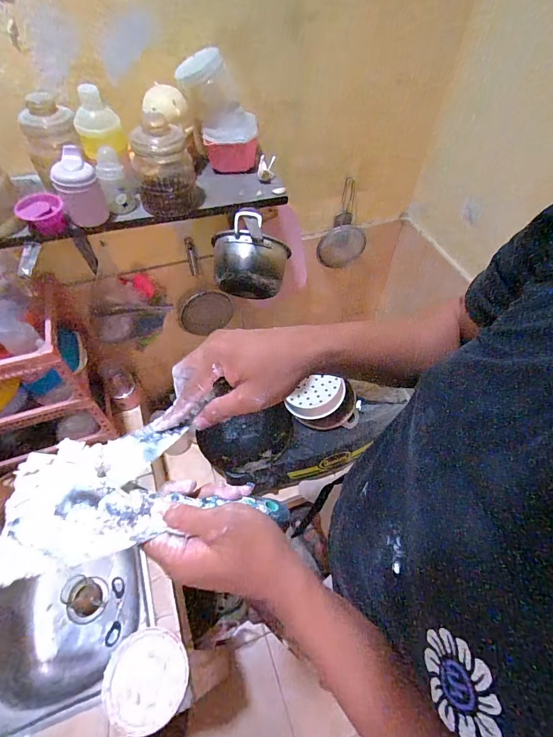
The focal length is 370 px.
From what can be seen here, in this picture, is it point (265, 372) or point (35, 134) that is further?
point (35, 134)

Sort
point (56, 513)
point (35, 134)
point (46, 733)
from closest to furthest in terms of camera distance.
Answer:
point (56, 513), point (35, 134), point (46, 733)

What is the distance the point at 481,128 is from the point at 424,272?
476mm

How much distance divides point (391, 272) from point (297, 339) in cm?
97.1

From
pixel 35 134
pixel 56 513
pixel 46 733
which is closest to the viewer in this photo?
pixel 56 513

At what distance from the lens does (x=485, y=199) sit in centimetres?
87.3

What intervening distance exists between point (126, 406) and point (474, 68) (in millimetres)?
1166

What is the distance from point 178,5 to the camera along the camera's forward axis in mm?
522

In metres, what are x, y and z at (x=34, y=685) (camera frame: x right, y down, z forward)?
(-0.541, 0.710, 0.835)

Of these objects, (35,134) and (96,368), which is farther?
(96,368)

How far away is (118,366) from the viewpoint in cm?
109.7

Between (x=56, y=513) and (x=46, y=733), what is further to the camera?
(x=46, y=733)

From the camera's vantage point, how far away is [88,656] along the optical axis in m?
0.91

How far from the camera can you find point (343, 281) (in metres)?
1.20

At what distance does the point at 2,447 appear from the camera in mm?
924

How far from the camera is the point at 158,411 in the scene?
3.945ft

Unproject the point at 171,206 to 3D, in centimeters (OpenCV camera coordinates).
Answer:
(-19.6, -30.3, 68.2)

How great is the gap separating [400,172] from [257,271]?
0.49 metres

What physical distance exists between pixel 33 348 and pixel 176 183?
446mm

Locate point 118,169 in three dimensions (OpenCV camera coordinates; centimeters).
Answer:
(-26.6, -33.8, 61.9)

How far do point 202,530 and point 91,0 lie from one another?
768 millimetres

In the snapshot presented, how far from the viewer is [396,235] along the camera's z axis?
1.08m

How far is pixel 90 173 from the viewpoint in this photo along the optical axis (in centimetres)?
59.9
